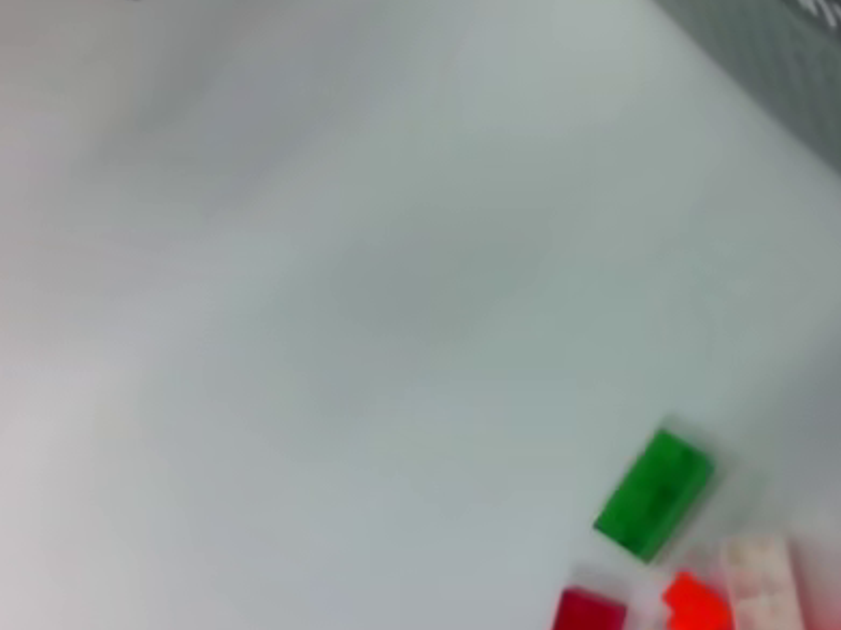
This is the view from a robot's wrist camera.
the green block seen at <652, 497> max extent: 1.2 inches.
width of the green block seen at <652, 497> in scene: 0.7 inches.
sensor-to-green block seen at <652, 497> distance: 13.1 inches.
